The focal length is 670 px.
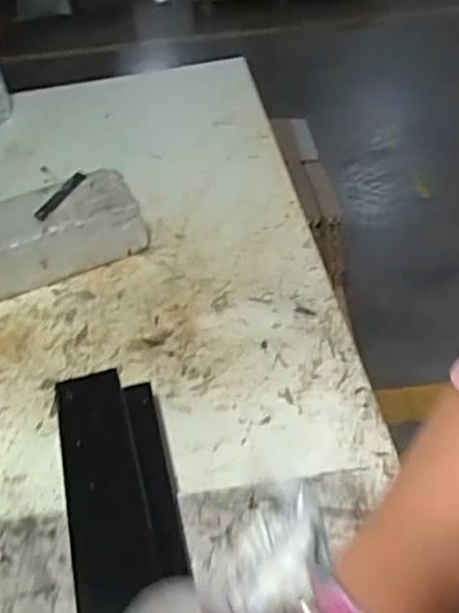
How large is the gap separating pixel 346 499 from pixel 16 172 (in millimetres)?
729

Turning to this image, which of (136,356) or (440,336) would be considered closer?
(136,356)

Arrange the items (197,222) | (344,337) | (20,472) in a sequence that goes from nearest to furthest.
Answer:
1. (20,472)
2. (344,337)
3. (197,222)

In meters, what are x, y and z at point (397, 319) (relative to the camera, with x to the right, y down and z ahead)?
(0.517, 0.041, 2.100)

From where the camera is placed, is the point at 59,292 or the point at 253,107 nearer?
the point at 59,292

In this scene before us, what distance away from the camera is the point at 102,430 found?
478 mm

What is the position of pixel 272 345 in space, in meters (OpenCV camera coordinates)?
(0.040, 0.036, 0.624)

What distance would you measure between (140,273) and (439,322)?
1564mm

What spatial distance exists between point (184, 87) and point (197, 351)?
0.683m

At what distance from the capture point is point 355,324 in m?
2.081

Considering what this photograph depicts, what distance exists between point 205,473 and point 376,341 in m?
1.627

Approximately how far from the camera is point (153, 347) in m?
0.641

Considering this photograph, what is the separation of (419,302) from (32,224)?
1.601 meters

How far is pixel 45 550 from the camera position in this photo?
1.527ft

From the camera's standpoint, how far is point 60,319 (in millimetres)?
690

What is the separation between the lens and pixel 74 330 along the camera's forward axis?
67.4 cm

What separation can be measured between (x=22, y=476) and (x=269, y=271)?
32.5 cm

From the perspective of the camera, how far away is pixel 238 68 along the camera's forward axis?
1172 millimetres

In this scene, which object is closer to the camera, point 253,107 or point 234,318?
point 234,318

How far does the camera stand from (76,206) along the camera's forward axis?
0.743 meters

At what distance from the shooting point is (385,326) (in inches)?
82.52

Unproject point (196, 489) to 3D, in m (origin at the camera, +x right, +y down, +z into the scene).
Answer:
(-0.025, 0.138, 0.508)

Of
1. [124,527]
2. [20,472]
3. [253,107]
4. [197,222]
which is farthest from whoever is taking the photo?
[253,107]
